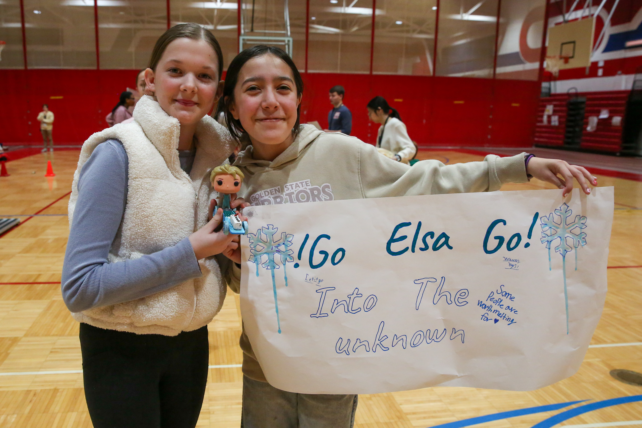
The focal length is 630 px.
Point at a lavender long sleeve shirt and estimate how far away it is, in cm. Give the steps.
Location: (101, 235)
Opposite edges: (103, 144), (122, 301)
Apparent span = √((122 - 103)² + (301 - 144)²) = 158 px
True span ≈ 29.0 cm
Depth = focal length · true span / apparent span = 630 · 29.0 / 158 = 115.6 cm
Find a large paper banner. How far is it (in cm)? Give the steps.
Location: (425, 290)
Opposite edges: (241, 303), (605, 277)
Apparent span = √((605 - 241)² + (303 - 277)²) = 365 px
True span ≈ 79.2 cm
Depth = focal length · true span / apparent span = 630 · 79.2 / 365 = 136.7 cm
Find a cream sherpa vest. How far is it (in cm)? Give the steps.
Location: (161, 219)
Opposite edges: (159, 106), (159, 333)
Apparent span = 333 - 106 = 227 px
True span ≈ 43.9 cm
Depth = focal length · true span / apparent span = 630 · 43.9 / 227 = 121.8 cm
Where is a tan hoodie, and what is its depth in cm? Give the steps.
Location: (355, 181)
Opposite edges: (252, 204), (522, 155)
Apparent span = √((522 - 252)² + (204 - 155)²) = 274 px
True span ≈ 61.0 cm
Depth = focal length · true span / apparent span = 630 · 61.0 / 274 = 140.3 cm
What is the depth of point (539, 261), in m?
1.40
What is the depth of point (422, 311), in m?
1.35
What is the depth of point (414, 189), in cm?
140.0
